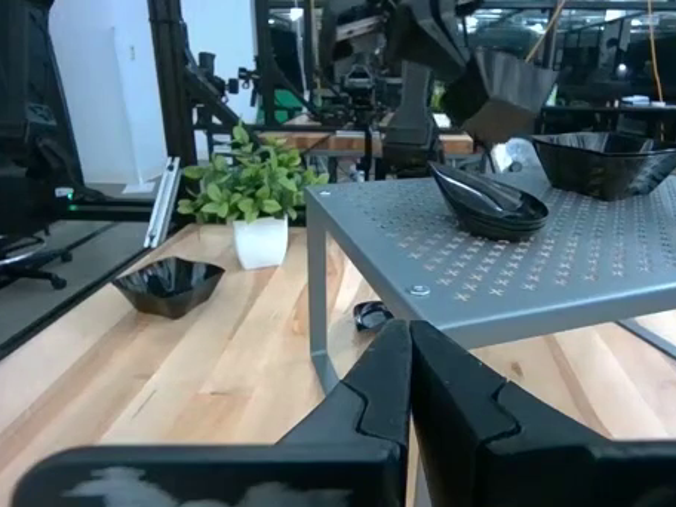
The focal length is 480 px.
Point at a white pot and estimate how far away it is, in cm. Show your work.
Location: (261, 236)
Endpoints: (236, 245), (286, 241)
Apparent size = √((286 - 236)² + (245 - 241)²) = 50 px
Real size ≈ 6.0 cm
Depth = focal length × real size / apparent size = 480 × 6.0 / 50 = 57.6 cm
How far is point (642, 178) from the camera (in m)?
0.338
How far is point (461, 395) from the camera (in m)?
0.071
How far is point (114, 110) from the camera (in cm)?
407.4
